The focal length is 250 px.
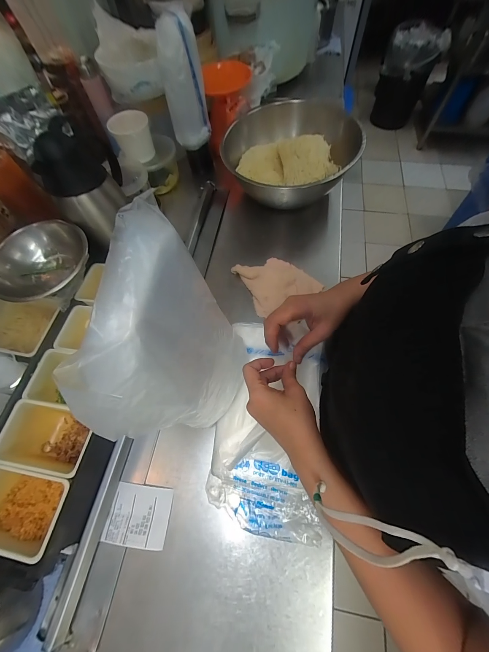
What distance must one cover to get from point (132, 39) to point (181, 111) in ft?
0.68

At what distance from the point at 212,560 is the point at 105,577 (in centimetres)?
15.2

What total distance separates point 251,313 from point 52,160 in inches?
16.84

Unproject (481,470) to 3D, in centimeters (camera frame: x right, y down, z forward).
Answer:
(12.3, 7.5, 13.2)

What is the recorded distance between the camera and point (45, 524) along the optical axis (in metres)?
0.35

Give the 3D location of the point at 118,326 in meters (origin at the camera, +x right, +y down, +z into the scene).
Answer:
(-0.099, 0.000, 0.200)

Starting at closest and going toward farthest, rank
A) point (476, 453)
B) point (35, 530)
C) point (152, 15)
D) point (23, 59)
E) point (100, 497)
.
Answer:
1. point (476, 453)
2. point (35, 530)
3. point (100, 497)
4. point (23, 59)
5. point (152, 15)

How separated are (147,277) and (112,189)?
0.40m

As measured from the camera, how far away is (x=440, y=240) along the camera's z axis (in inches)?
8.09

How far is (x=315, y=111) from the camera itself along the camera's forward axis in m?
0.63

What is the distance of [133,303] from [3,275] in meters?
0.40

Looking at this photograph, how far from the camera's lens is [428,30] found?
1.54 m

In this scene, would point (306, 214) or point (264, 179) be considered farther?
point (306, 214)

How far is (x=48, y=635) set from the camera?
33.4cm

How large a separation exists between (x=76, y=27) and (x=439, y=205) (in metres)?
1.89

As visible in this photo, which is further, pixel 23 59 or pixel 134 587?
pixel 23 59

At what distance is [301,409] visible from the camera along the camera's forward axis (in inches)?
11.48

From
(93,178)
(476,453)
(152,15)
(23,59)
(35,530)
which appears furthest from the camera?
(152,15)

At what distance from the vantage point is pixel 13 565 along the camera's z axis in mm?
308

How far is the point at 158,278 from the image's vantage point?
22.4cm

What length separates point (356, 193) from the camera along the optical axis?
169.1cm

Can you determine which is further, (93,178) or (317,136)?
(317,136)

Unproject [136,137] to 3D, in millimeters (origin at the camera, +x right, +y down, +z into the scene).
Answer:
(-261, -456, 610)
